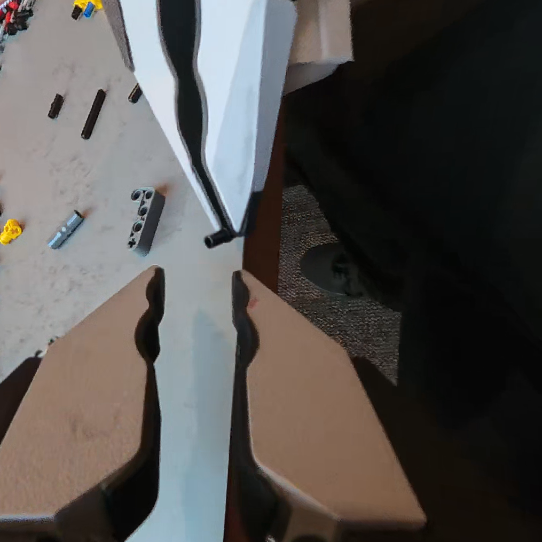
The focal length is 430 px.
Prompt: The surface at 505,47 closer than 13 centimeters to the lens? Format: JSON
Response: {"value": false}

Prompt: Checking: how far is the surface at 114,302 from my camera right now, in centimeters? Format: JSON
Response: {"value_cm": 10.7}

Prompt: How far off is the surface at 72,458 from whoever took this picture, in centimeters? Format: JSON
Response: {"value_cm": 6.4}

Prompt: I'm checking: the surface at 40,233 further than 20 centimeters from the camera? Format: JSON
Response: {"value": true}

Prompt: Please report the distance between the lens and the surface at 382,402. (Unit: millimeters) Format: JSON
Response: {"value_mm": 86}

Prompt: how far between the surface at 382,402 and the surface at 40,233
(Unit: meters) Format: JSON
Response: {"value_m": 0.224}

